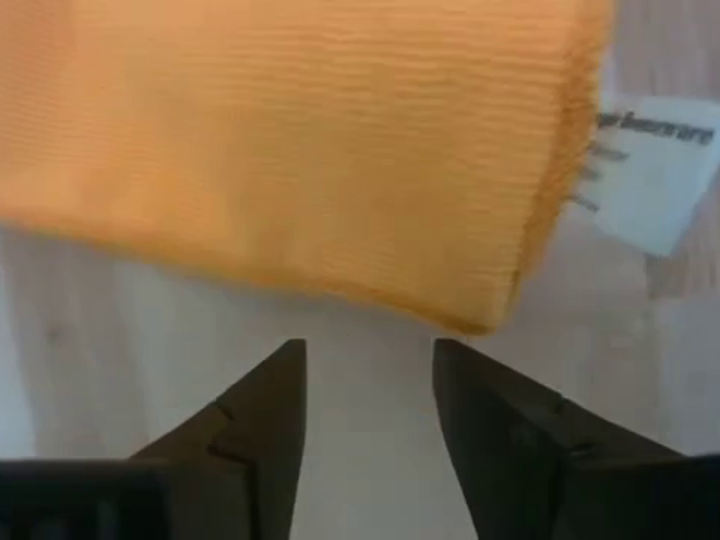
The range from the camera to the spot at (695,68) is 118 mm.
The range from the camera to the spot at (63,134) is 131 mm.
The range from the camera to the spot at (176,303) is 135 mm.
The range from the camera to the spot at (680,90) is 118 mm.
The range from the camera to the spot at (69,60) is 130 mm.
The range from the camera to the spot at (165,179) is 126 mm.
